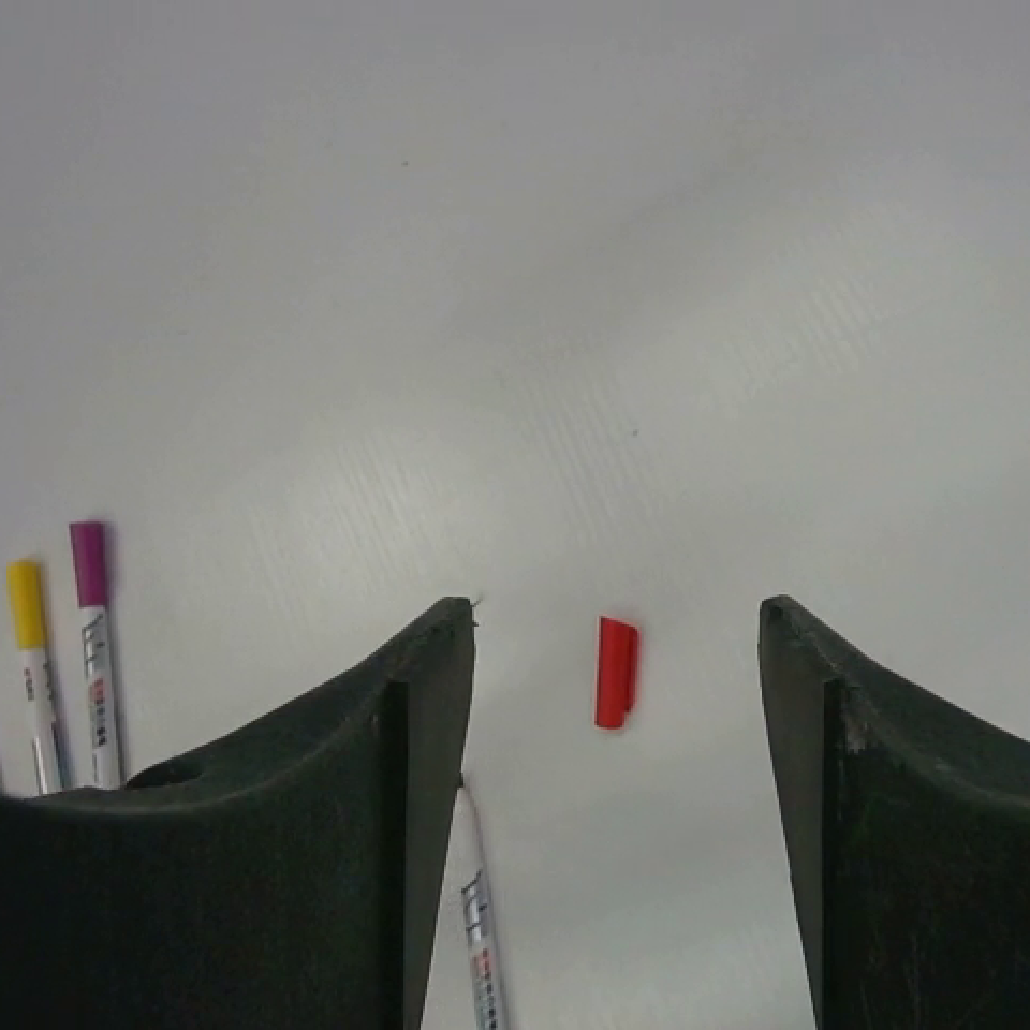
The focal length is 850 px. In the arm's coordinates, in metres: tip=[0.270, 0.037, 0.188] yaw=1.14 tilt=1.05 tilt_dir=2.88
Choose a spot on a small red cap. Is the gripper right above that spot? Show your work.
Small red cap: at (619, 638)
Where the gripper would land: (749, 629)
Error right in the picture ≈ -0.048 m
Error up in the picture ≈ -0.003 m
Picture right, in the arm's axes = (cos(yaw), sin(yaw)) = (cos(1.14), sin(1.14)) = (0.418, 0.909)
Picture up, in the arm's axes = (-sin(yaw), cos(yaw)) = (-0.909, 0.418)
Move = error right · picture right + error up · picture up = -0.048 · (0.418, 0.909) + (-0.003) · (-0.909, 0.418) = (-0.017, -0.045) m
Goal = tip + move = (0.270, 0.037) + (-0.017, -0.045) = (0.253, -0.008) m
Length of the move = √((-0.017)² + (-0.045)²) = 0.048 m
Lined up (within 0.02 m)? 0.048 ≥ 0.02, so no
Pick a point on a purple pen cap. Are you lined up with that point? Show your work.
Purple pen cap: at (89, 535)
Where the gripper would land: (749, 629)
Error right in the picture ≈ -0.302 m
Error up in the picture ≈ 0.044 m
Picture right, in the arm's axes = (cos(yaw), sin(yaw)) = (cos(1.14), sin(1.14)) = (0.418, 0.909)
Picture up, in the arm's axes = (-sin(yaw), cos(yaw)) = (-0.909, 0.418)
Move = error right · picture right + error up · picture up = -0.302 · (0.418, 0.909) + 0.044 · (-0.909, 0.418) = (-0.166, -0.256) m
Goal = tip + move = (0.270, 0.037) + (-0.166, -0.256) = (0.104, -0.219) m
Length of the move = √((-0.166)² + (-0.256)²) = 0.305 m
Lined up (within 0.02 m)? 0.305 ≥ 0.02, so no
